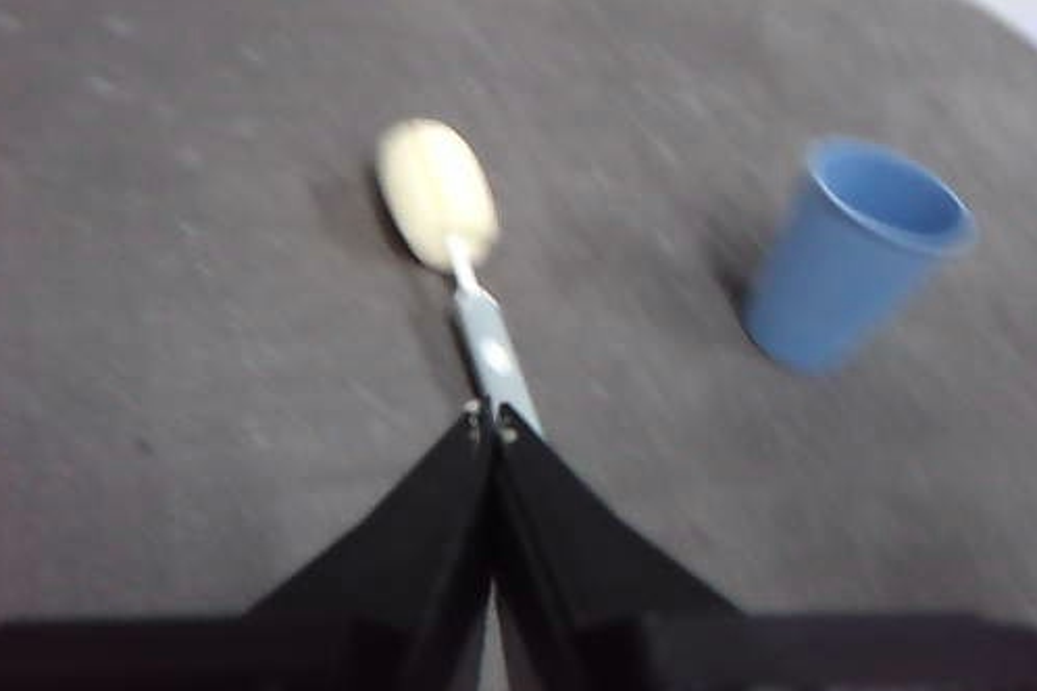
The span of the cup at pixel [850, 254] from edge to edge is 72 mm.
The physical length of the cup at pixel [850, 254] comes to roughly 123 mm.
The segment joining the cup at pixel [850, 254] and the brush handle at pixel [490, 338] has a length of 177 mm.
